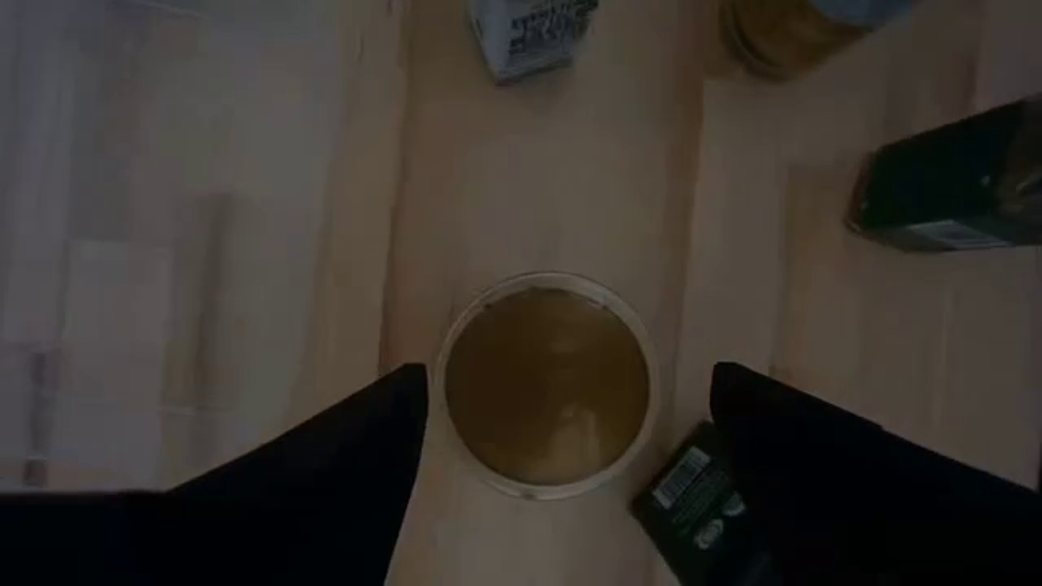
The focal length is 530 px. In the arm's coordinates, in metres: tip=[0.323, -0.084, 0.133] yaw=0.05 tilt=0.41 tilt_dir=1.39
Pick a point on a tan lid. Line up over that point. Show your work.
Tan lid: pixel (546, 383)
Going straight down, the gripper lands at: (551, 375)
Gap right in the image ≈ -0.001 m
Gap up in the image ≈ -0.002 m
Image right, in the arm's axes = (cos(yaw), sin(yaw)) = (cos(0.05), sin(0.05)) = (0.999, 0.050)
Image up, in the arm's axes = (-sin(yaw), cos(yaw)) = (-0.050, 0.999)
Move = gap right × image right + gap up × image up = -0.001 × (0.999, 0.050) + (-0.002) × (-0.050, 0.999) = (-0.001, -0.002) m
Goal = tip + move = (0.323, -0.084) + (-0.001, -0.002) = (0.322, -0.086) m
Length of the move = √((-0.001)² + (-0.002)²) = 0.002 m
Lined up before moving (within 0.02 m)? 0.002 < 0.02, so yes
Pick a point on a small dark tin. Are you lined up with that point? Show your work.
Small dark tin: pixel (700, 495)
Going straight down, the gripper lands at: (551, 375)
Gap right in the image ≈ 0.072 m
Gap up in the image ≈ -0.056 m
Image right, in the arm's axes = (cos(yaw), sin(yaw)) = (cos(0.05), sin(0.05)) = (0.999, 0.050)
Image up, in the arm's axes = (-sin(yaw), cos(yaw)) = (-0.050, 0.999)
Move = gap right × image right + gap up × image up = 0.072 × (0.999, 0.050) + (-0.056) × (-0.050, 0.999) = (0.075, -0.052) m
Goal = tip + move = (0.323, -0.084) + (0.075, -0.052) = (0.398, -0.136) m
Length of the move = √(0.075² + (-0.052)²) = 0.091 m
Lined up (within 0.02 m)? 0.091 ≥ 0.02, so no
